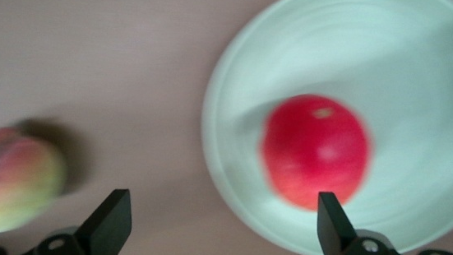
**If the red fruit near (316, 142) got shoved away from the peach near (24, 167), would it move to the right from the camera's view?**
yes

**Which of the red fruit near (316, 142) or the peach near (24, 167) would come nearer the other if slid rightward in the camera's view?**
the peach

